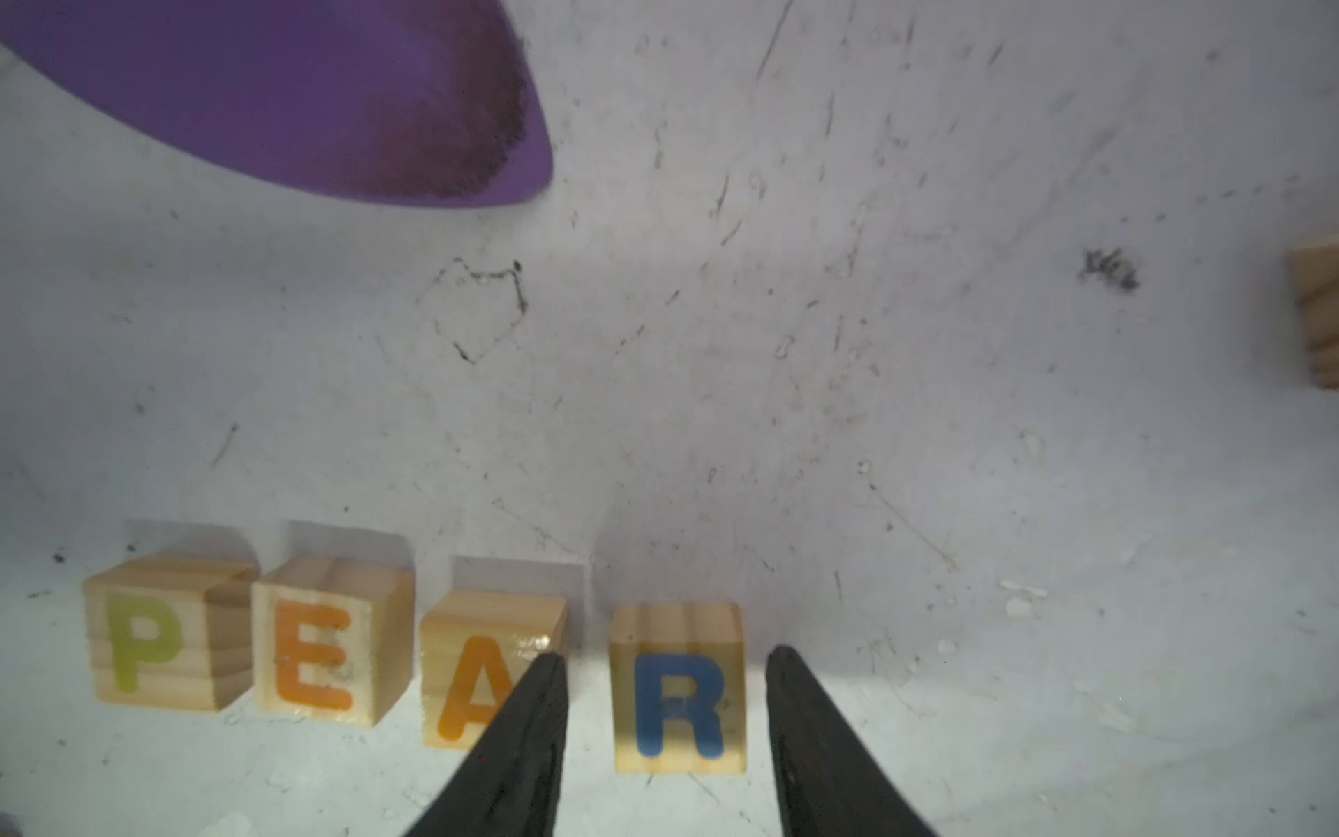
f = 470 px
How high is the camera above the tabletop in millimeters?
108
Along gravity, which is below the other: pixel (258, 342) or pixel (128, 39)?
pixel (258, 342)
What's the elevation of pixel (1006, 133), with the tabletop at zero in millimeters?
0
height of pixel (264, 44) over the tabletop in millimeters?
21
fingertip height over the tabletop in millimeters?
21
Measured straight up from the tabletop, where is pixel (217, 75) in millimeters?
23
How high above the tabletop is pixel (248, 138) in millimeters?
21
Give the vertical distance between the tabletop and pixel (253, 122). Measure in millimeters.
21
